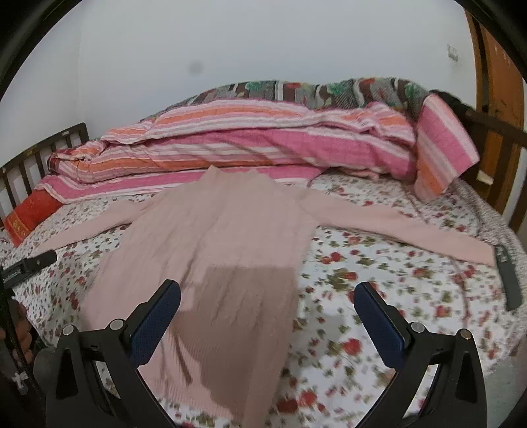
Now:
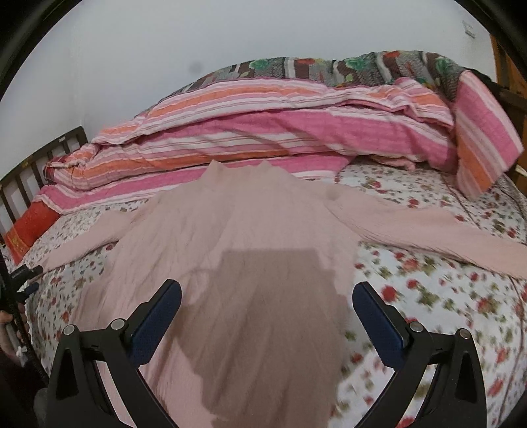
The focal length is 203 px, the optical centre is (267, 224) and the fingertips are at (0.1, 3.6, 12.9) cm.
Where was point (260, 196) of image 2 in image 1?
[248, 194]
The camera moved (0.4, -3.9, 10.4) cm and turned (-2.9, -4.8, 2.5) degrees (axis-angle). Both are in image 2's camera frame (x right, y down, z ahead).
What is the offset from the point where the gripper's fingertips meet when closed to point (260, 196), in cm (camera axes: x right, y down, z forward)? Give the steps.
Match in image 1: (248, 194)
Lens distortion: small
Corrected for the turn = (248, 194) rotated by (2.9, 4.8, -2.5) degrees = (263, 184)
Parallax in y = 184 − 196 = -12 px
Pixels from centre = 184 − 224 = -40 px
Depth = (focal length × move down − pixels from centre × move ahead) ÷ parallax = (203 × (-3.9) − (-40) × 10.4) ÷ (-12) = (-791.7 − (-416)) ÷ (-12) = -375.7 ÷ (-12) = 31.3 cm
Right of the camera = (x − centre x) × depth ÷ focal length = (260 − 267) × 31.3 ÷ 203 = -1.1 cm
Down from the camera = (y − centre y) × depth ÷ focal length = (196 − 224) × 31.3 ÷ 203 = -4.3 cm
From the fingertips = (right, down, depth) − fingertips = (-1.1, -4.3, 31.3) − (0.1, 3.6, 12.9) = (-1.2, -7.9, 18.4) cm
Would closing now pinch that exact spot? no
